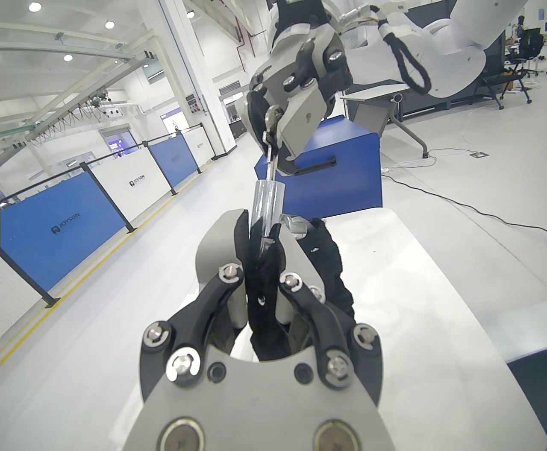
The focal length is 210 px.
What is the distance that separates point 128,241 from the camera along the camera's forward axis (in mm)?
2973

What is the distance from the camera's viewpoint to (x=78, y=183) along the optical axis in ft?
8.658

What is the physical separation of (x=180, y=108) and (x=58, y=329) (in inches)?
228.81

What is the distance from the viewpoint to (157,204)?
4037 millimetres

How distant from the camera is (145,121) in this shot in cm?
565.0

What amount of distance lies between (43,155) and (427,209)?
644.0 cm

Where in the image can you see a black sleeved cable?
(328,265)

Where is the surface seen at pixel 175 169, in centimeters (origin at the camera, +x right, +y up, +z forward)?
(-197.1, 136.5, 462.9)

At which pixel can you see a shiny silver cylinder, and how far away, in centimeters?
(268, 202), 12.5 centimeters

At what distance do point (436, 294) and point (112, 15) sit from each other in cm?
629.5

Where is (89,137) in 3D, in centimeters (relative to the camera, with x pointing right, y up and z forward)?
(-417.7, 222.3, 470.1)

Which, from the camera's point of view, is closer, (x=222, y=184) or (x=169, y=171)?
(x=222, y=184)

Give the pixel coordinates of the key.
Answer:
(268, 164)

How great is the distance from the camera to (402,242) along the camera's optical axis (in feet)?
1.610

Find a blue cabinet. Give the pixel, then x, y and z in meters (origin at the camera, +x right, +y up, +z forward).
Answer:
(342, 171), at (0.270, 0.193, 0.676)

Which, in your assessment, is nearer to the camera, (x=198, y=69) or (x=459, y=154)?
(x=459, y=154)

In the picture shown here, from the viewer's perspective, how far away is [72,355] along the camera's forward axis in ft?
4.499

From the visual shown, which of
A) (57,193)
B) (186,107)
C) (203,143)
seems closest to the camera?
(57,193)

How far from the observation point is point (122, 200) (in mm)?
3262

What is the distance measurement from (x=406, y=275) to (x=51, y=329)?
2.736m

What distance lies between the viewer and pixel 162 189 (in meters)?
4.202
